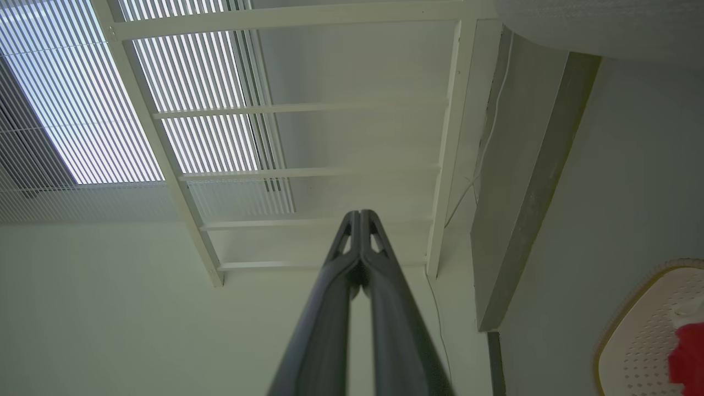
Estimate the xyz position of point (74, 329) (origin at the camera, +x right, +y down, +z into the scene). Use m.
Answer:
(-1.147, 0.552, 1.040)

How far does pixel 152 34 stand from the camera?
63.0cm

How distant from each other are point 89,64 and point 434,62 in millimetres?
1176

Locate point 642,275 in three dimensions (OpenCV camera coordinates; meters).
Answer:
(0.514, 0.140, 0.449)

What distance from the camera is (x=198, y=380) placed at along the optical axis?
96.0cm

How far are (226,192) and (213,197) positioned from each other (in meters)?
0.067

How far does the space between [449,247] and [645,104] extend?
0.733 metres

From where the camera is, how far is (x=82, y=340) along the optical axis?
3.362 feet

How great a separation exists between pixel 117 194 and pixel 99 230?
0.200 metres

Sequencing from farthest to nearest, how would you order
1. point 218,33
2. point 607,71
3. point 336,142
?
1. point 336,142
2. point 218,33
3. point 607,71

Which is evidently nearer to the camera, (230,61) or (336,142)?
(230,61)

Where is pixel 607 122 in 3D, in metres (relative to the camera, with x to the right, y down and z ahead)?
(0.503, -0.146, 0.508)

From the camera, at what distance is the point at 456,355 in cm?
97.1

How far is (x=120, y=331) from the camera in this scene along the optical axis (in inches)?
40.57

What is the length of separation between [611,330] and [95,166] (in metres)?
1.688

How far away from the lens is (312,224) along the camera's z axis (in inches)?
35.89

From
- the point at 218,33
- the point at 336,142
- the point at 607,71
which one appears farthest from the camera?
the point at 336,142

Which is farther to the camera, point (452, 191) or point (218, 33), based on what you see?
point (452, 191)

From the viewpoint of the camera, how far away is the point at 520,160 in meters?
0.698

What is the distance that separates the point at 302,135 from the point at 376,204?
1.323ft

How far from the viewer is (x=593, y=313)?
55.9 centimetres

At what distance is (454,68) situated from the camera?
65.5 centimetres

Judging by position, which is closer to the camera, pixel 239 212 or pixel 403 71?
pixel 403 71
